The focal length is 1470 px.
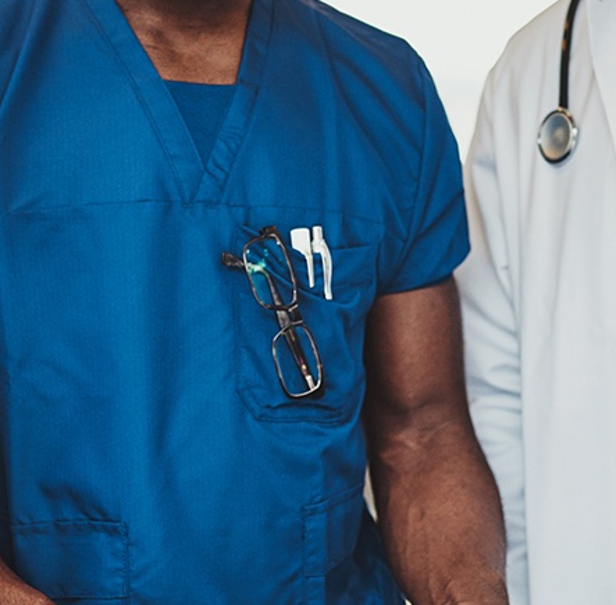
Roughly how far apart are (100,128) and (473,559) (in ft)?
2.03

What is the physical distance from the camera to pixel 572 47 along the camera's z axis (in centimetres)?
185

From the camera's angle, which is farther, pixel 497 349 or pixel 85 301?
pixel 497 349

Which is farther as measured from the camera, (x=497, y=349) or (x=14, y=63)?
(x=497, y=349)

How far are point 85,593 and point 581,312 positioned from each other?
0.67 metres

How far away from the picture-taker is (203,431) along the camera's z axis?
4.89 ft

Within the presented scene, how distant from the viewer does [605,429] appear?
1732mm

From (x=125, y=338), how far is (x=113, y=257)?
82 mm

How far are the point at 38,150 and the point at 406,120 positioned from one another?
434 mm

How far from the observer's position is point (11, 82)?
1.52 meters

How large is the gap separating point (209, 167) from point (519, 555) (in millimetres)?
667

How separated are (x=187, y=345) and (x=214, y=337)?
29 mm

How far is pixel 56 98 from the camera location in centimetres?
153

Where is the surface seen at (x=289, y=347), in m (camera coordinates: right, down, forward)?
(-0.02, 0.05, 1.52)

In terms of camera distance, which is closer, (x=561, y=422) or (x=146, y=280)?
(x=146, y=280)

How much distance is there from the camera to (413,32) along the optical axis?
4.36 meters

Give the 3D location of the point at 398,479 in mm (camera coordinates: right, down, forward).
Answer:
(106, 207, 1720)

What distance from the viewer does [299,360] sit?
151cm

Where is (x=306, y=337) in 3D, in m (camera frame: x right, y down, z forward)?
(0.00, 0.04, 1.53)

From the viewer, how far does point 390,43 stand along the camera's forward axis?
176 cm

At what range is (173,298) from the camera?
4.93ft
